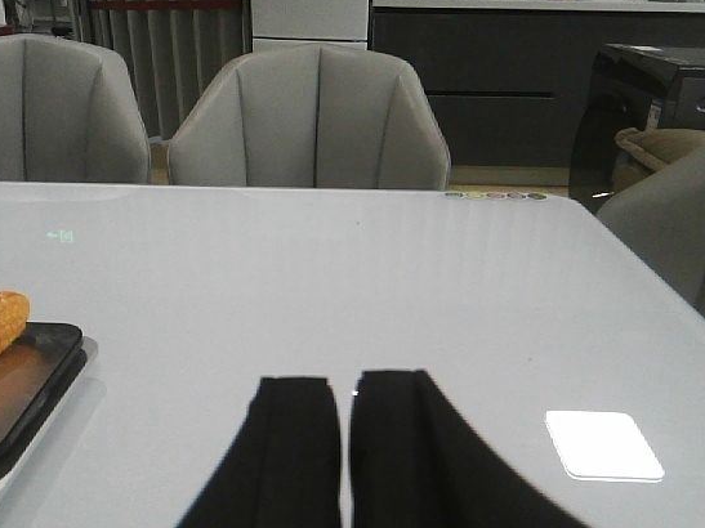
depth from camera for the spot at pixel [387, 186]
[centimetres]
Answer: 110.8 cm, roughly.
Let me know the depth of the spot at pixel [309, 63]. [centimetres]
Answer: The depth is 115.2 cm.
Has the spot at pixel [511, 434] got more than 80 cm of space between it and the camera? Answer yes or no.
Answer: no
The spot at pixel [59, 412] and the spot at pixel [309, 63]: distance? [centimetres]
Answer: Close to 87.7 cm.
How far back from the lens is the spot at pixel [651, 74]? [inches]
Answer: That's 68.6 in.
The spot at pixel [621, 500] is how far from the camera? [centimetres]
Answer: About 37.1 cm.
